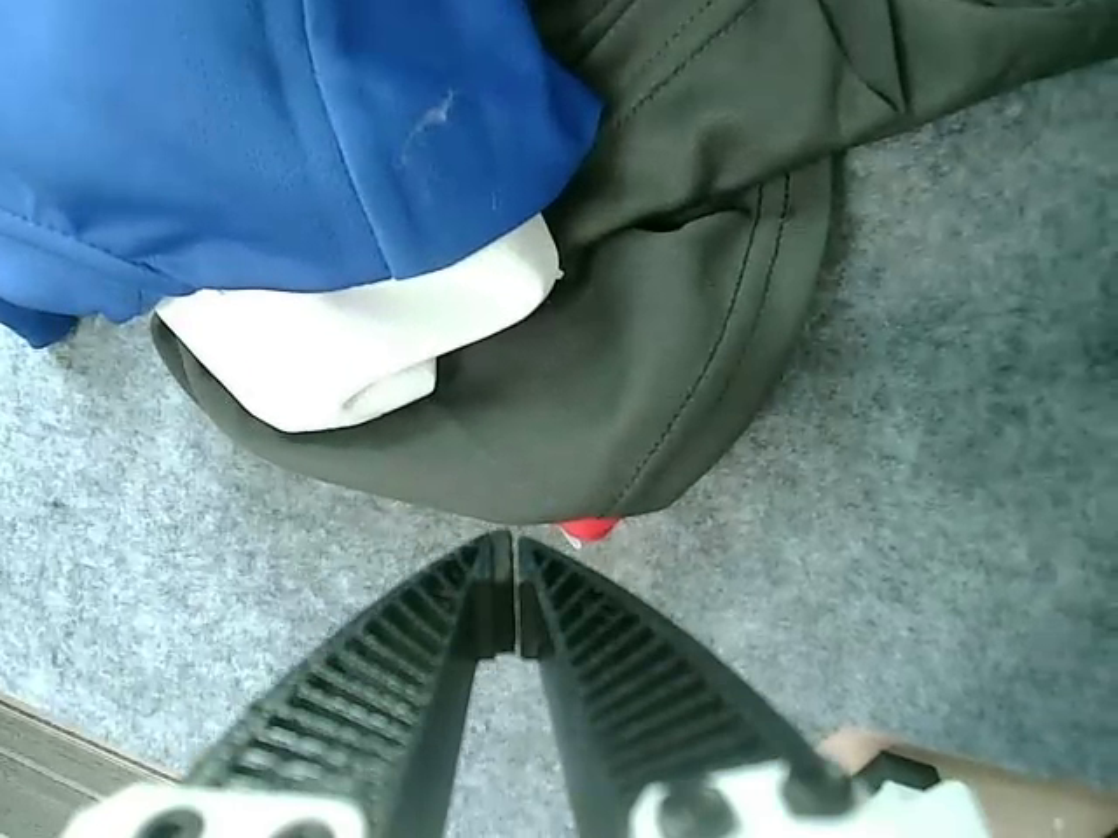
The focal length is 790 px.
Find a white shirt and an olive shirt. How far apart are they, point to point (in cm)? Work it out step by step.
White shirt: at (369, 341), depth ≈ 18.0 cm
Olive shirt: at (664, 334), depth ≈ 17.9 cm
Difference in the image plane ≈ 6.7 cm
Depth difference = 18.0 - 17.9 = 0.1 cm
Straight-line distance = √(difference in the image plane² + depth difference²) = √(6.7² + 0.1²) = 6.7 cm
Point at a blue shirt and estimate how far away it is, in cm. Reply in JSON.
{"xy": [264, 123], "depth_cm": 13.8}
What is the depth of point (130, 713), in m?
0.279
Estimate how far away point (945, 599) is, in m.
0.197
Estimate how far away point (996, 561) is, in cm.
19.4
